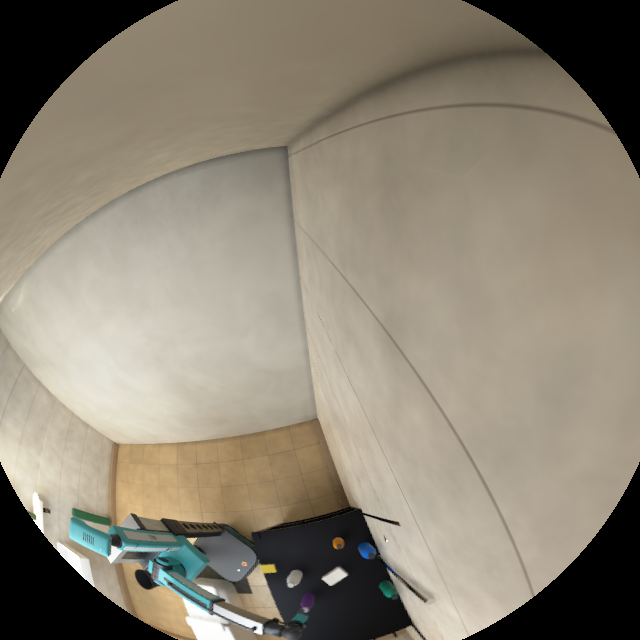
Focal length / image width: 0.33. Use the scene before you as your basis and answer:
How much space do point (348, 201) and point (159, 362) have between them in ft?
4.88

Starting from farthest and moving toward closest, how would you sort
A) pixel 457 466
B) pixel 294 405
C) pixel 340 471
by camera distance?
pixel 294 405, pixel 340 471, pixel 457 466

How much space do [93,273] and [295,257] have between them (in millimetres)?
1153

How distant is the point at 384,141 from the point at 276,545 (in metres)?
1.67

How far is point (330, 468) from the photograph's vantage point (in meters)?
1.72

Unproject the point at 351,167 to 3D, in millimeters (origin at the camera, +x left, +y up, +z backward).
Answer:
(-51, 247, -278)

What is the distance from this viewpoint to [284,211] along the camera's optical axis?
85.0 cm

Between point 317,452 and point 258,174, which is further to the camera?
point 317,452

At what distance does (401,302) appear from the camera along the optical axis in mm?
261

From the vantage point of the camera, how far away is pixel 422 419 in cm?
25.3

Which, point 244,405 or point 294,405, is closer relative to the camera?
point 244,405

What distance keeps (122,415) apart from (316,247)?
2494mm

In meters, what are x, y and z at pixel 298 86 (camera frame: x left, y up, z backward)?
(0.026, 0.282, -0.140)

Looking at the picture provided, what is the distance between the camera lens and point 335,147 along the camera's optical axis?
0.989 feet

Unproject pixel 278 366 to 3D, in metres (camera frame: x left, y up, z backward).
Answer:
(0.301, -0.337, -1.484)

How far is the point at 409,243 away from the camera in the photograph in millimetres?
213

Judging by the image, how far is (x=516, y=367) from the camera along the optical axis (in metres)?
0.11

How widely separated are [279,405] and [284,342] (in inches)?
32.74

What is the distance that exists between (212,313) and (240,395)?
847mm

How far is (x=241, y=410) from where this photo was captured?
1.74m

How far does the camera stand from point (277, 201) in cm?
81.1

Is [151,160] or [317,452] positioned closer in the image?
[151,160]

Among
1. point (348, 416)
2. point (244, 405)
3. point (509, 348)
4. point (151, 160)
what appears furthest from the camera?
point (244, 405)
